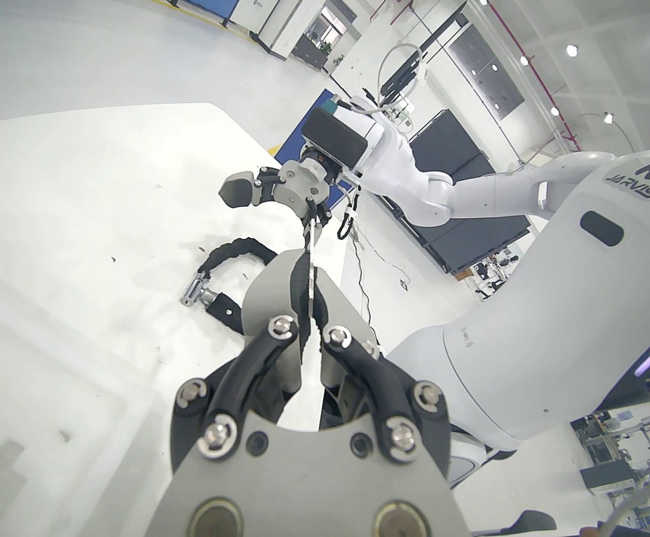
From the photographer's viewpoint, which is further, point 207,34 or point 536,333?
point 207,34

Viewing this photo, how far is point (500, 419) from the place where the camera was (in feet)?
1.093

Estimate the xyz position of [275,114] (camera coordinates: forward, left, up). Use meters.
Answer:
(3.101, 0.452, 2.056)

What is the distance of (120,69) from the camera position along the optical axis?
1467 mm

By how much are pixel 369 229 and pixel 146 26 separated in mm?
3102

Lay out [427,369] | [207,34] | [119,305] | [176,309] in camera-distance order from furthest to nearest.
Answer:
1. [207,34]
2. [427,369]
3. [176,309]
4. [119,305]

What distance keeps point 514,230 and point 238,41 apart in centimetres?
562.8

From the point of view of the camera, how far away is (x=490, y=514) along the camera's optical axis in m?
1.552

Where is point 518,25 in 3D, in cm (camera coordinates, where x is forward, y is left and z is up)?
(390.9, -387.6, 460.0)

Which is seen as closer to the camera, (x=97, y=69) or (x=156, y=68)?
(x=97, y=69)

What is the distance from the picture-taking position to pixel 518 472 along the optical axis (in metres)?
2.079

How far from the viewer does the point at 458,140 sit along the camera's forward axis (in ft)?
11.031

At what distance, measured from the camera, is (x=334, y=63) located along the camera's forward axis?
5600 mm

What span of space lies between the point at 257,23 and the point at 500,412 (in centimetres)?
655.4

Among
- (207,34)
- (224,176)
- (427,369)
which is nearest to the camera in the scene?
(427,369)

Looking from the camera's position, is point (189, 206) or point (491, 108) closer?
point (189, 206)

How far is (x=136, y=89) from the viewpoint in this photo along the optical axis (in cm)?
146.5

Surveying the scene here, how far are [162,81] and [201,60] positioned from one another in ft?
3.608

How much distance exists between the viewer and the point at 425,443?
6.1 cm

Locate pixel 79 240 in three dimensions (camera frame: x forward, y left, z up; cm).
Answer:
(26.9, 27.0, 3.8)

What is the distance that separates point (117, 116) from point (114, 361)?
44.5cm

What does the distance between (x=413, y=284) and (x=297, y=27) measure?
18.152 ft

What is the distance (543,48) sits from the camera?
12.686ft
